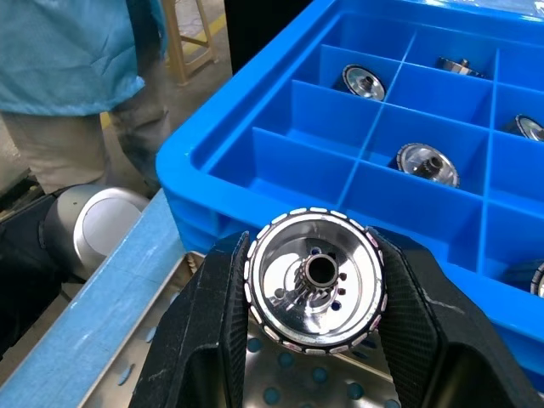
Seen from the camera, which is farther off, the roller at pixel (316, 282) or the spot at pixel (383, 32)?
the spot at pixel (383, 32)
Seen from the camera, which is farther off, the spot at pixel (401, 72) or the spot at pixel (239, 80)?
the spot at pixel (401, 72)
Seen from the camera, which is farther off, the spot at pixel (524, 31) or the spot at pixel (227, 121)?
the spot at pixel (524, 31)
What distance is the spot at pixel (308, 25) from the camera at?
201 mm
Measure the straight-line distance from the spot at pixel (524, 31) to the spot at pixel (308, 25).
139 mm
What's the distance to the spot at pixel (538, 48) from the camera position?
212 mm
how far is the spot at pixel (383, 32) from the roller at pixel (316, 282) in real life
229 mm
